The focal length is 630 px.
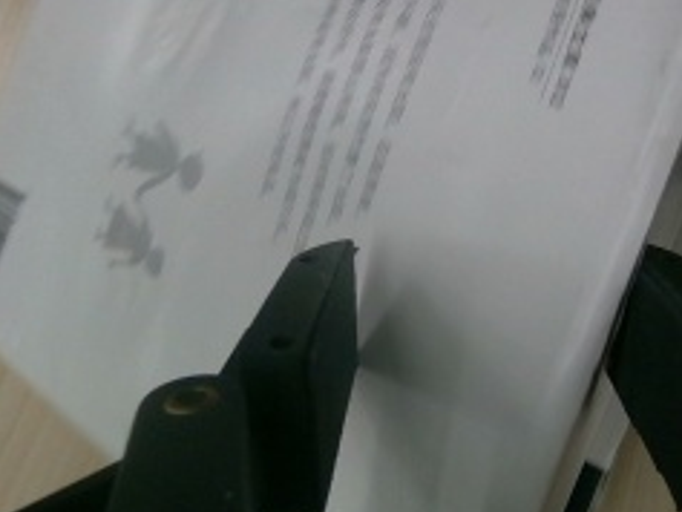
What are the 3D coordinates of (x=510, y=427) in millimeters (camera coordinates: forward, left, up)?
(93, -26, -26)

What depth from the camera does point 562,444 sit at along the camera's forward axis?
89 mm

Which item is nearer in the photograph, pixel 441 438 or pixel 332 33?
pixel 441 438

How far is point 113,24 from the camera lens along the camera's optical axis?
0.19 metres

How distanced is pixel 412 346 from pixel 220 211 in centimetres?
6.7

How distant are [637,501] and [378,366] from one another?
0.10 meters

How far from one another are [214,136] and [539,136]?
0.09 m

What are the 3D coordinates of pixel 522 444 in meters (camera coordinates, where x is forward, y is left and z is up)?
(0.091, -0.027, -0.028)

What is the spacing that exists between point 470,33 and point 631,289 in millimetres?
56

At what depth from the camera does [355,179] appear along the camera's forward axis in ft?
0.41

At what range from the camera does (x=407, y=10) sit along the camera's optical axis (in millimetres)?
125

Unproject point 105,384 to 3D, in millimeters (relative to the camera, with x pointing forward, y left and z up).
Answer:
(182, 64, -35)

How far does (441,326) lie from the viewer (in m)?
0.10

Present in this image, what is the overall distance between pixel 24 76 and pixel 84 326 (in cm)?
8.2

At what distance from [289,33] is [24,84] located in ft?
0.34

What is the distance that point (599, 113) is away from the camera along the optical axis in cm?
9.1

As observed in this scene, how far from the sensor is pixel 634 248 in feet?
0.28

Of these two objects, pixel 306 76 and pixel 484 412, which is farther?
pixel 306 76

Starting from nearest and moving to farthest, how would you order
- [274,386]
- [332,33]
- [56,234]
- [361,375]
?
[274,386], [361,375], [332,33], [56,234]

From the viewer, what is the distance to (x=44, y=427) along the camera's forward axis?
23.6 cm

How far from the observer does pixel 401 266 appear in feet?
0.37

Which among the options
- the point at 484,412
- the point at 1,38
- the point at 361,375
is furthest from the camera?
the point at 1,38

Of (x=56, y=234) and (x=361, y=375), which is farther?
(x=56, y=234)
